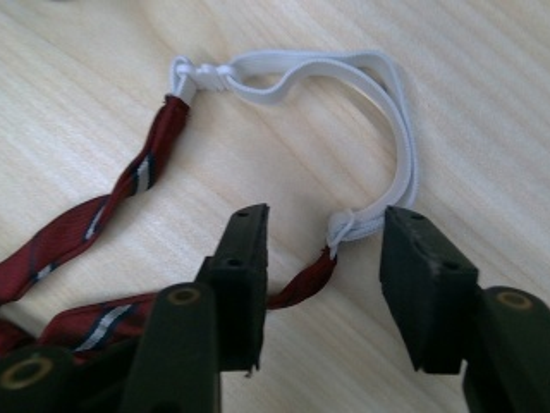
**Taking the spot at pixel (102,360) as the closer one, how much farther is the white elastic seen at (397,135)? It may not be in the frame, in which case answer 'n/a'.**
That's about 5.5 cm.

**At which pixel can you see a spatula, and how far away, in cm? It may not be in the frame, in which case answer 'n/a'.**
n/a

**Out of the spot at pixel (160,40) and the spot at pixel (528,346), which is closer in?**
The spot at pixel (528,346) sits closer.

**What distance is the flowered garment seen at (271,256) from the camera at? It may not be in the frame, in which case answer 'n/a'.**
n/a

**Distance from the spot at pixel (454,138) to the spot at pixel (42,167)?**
About 13.8 cm, straight-line.

